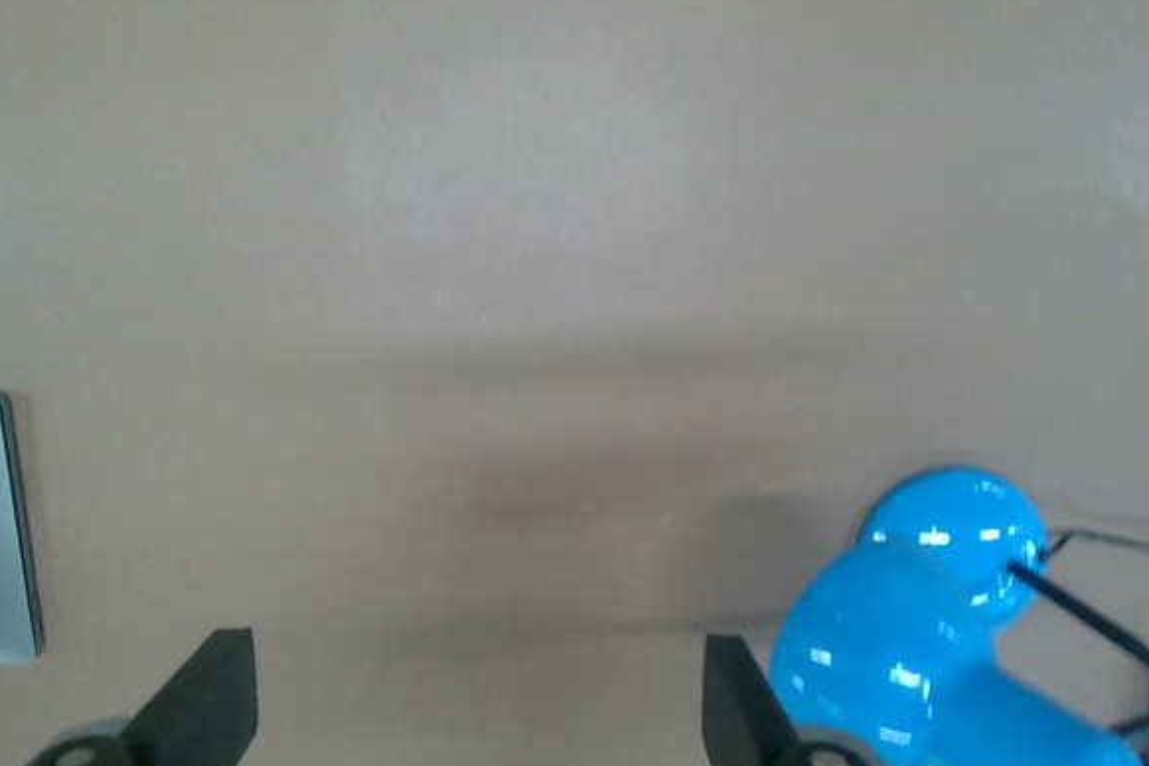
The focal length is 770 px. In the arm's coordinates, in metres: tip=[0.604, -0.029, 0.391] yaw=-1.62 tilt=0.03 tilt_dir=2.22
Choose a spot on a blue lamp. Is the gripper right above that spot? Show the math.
Blue lamp: pixel (881, 660)
Going straight down, the gripper lands at: (530, 380)
Gap right in the image ≈ 0.160 m
Gap up in the image ≈ -0.092 m
Image right, in the arm's axes = (cos(yaw), sin(yaw)) = (cos(-1.62), sin(-1.62)) = (-0.049, -0.999)
Image up, in the arm's axes = (-sin(yaw), cos(yaw)) = (0.999, -0.049)
Move = gap right × image right + gap up × image up = 0.160 × (-0.049, -0.999) + (-0.092) × (0.999, -0.049) = (-0.100, -0.155) m
Target = tip + move = (0.604, -0.029) + (-0.100, -0.155) = (0.504, -0.184) m
Length of the move = √((-0.100)² + (-0.155)²) = 0.184 m
Lined up (within 0.02 m)? 0.184 ≥ 0.02, so no
